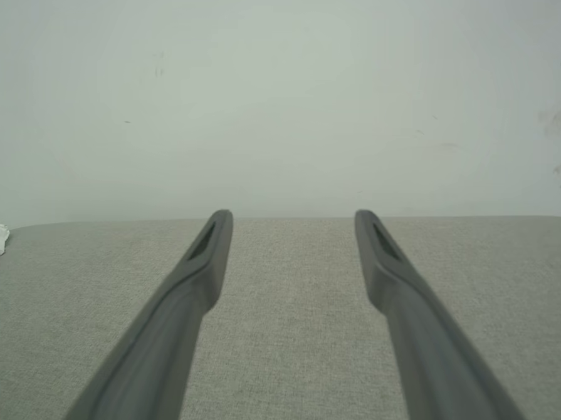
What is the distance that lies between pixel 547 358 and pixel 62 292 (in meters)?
0.490

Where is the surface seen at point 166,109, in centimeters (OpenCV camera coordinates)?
(-23.8, -21.0, 63.5)

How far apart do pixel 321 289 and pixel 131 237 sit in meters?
0.336

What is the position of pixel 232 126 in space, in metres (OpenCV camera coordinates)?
(-0.099, -0.171, 0.619)

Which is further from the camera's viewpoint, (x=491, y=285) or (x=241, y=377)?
(x=491, y=285)

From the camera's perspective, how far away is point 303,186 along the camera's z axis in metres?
0.642

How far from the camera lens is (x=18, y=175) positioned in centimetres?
80.1

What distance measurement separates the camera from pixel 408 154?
56.8cm

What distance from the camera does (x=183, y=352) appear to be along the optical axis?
0.070 meters

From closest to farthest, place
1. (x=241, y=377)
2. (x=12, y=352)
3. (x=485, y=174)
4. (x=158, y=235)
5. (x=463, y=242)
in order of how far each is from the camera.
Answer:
(x=241, y=377)
(x=12, y=352)
(x=463, y=242)
(x=158, y=235)
(x=485, y=174)

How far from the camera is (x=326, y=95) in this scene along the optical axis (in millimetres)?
556

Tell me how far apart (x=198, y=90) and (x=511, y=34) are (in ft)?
1.827

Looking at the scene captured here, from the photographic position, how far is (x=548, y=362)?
21.9 centimetres

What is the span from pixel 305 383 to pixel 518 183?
0.559 metres

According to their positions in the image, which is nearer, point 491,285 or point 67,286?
point 491,285

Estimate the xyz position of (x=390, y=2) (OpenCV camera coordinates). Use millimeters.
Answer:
(180, -340, 476)

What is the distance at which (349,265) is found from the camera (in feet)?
1.147

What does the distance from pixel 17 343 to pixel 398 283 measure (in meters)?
0.387

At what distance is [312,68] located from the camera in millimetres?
543

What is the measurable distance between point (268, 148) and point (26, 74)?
1.895 ft

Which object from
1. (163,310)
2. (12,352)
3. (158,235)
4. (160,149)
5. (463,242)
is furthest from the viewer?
(160,149)

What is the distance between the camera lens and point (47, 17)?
0.608m

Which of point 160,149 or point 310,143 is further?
point 160,149
